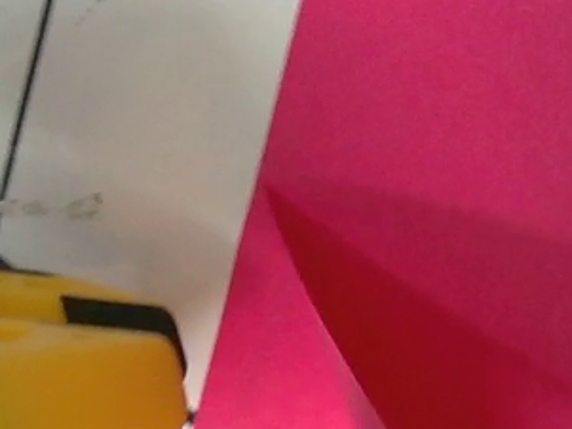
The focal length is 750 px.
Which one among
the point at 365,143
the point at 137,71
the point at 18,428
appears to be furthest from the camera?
the point at 137,71

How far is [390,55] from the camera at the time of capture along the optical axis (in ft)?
0.47

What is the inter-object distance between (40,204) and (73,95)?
0.03 meters

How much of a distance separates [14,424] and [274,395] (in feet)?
0.24

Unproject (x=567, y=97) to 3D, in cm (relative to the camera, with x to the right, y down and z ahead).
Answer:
(4.6, -1.9, 12.3)

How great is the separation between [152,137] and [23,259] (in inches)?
2.39

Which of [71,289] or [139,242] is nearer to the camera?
[71,289]

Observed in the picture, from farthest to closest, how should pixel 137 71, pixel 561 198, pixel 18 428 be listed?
pixel 137 71 > pixel 561 198 > pixel 18 428

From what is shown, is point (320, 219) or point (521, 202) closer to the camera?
point (521, 202)

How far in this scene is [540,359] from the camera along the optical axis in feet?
0.42

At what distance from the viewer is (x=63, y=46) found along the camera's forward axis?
0.647 feet

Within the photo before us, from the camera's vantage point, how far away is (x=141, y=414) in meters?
0.11

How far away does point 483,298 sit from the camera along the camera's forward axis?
0.13 m

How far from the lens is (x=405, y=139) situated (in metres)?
0.14

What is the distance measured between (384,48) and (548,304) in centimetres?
5.5

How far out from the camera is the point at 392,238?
143 mm

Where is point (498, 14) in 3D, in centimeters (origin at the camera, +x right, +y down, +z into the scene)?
(3.6, -3.4, 13.0)

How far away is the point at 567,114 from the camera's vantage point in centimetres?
12.3

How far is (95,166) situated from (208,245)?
43 millimetres

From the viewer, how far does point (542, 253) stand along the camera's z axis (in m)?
0.13

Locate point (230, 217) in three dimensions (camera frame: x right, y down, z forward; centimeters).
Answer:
(-1.2, 0.1, 16.5)

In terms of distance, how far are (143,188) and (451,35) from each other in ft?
0.27

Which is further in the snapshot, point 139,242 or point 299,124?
point 139,242
